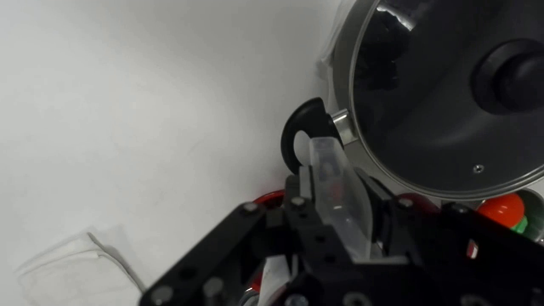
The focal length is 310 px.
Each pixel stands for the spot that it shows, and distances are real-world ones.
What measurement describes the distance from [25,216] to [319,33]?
45.9 centimetres

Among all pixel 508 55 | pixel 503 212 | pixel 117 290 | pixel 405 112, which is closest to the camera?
pixel 508 55

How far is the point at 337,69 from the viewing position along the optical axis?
0.309m

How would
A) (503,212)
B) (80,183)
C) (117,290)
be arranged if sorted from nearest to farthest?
(503,212) < (80,183) < (117,290)

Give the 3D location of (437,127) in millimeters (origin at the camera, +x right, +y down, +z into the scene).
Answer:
(149, -24, 282)

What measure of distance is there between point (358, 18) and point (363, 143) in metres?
0.108

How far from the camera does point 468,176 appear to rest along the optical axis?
1.004 feet

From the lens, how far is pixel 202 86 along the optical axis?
37.5 cm

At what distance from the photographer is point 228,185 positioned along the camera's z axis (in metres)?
0.417

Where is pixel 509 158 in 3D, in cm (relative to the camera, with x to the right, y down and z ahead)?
(22.9, 0.4, 30.2)

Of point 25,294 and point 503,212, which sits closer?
point 503,212

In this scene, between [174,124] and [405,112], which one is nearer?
[405,112]

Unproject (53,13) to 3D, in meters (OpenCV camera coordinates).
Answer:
(-0.244, -0.156, 0.348)

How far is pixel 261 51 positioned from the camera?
1.194 feet

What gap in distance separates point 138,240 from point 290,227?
0.394 meters

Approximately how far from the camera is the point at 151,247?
447 mm

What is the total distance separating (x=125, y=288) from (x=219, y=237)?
0.450 m

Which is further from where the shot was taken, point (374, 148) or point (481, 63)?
point (374, 148)

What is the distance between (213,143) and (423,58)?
0.253 meters

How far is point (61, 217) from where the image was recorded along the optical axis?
0.430 m

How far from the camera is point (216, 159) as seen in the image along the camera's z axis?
0.405 meters

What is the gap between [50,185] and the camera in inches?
16.31

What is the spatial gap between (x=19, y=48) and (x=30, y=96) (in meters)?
0.055
